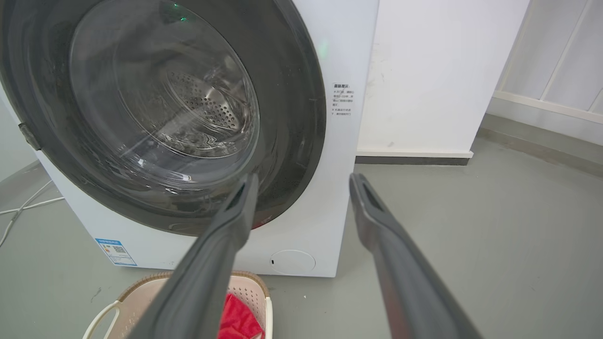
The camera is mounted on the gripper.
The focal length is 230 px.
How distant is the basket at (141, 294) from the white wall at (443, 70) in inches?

44.3 in.

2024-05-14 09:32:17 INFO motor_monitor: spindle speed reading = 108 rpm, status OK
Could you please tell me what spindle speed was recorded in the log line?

The recorded spindle speed was 108 rpm.

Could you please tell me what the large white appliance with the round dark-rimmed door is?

A front-loading washing machine

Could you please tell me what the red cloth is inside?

A laundry basket

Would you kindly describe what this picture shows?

A gripper's two dark fingers reach toward a white front-loading washing machine on a grey floor, with a basket holding red cloth in front of it.

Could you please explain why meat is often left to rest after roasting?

Resting helps the meat keep its juices when it is sliced.

